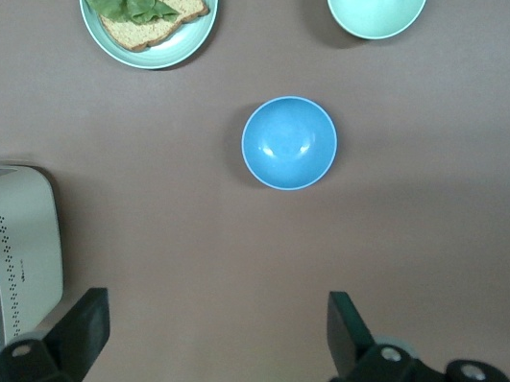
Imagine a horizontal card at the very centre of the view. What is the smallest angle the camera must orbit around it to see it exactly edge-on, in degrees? ~77°.
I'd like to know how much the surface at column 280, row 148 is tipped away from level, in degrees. ~4°.
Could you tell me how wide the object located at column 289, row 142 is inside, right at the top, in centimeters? ~12.6 cm.
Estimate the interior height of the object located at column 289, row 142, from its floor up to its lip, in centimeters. ~4.6 cm.
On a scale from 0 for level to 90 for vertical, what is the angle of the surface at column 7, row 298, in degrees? ~86°.
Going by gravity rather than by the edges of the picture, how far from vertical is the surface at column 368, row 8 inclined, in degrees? ~85°.
